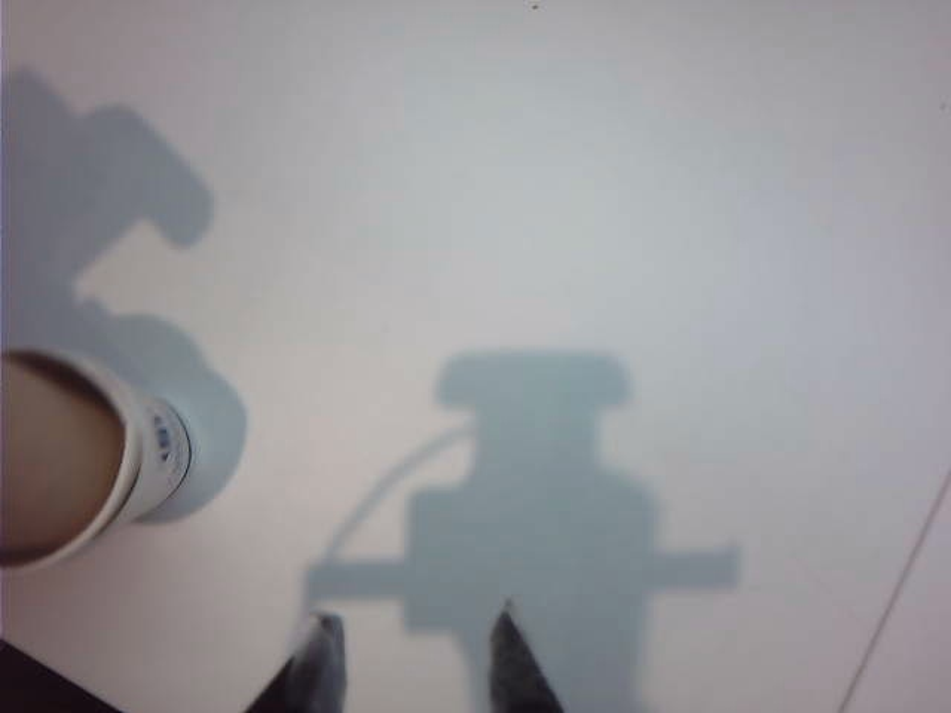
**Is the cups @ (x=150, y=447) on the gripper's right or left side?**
left

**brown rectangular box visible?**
no

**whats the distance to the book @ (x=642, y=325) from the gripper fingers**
I don't see any book in this image.

